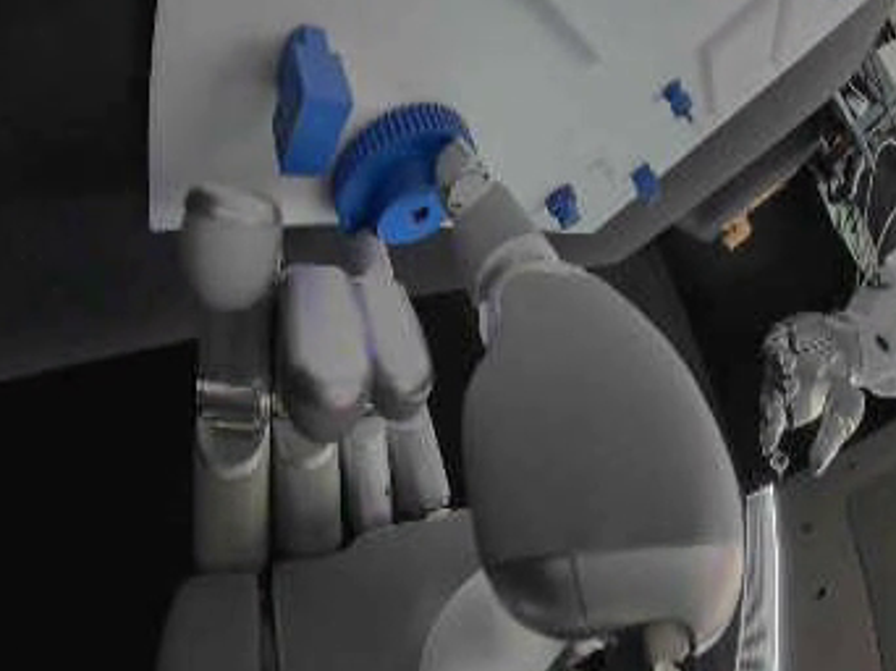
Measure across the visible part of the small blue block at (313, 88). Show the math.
Actual size ≈ 3.1 cm
Edges: (313, 27), (313, 176)
Size in pixels = 176 − 27 = 149 px
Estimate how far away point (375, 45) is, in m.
0.089
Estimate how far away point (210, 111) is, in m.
0.080
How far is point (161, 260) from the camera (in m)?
0.119
